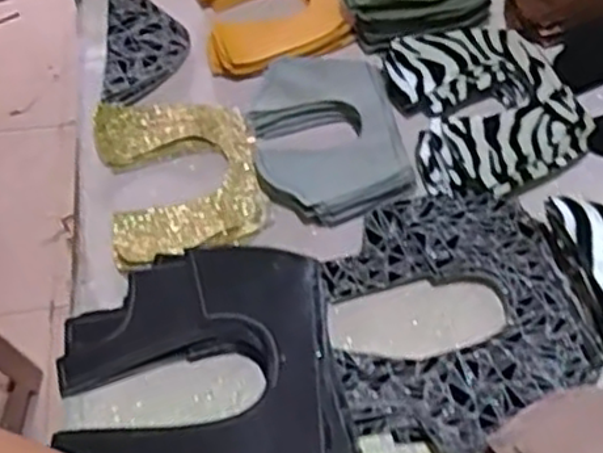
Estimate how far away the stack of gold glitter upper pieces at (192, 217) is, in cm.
67.3
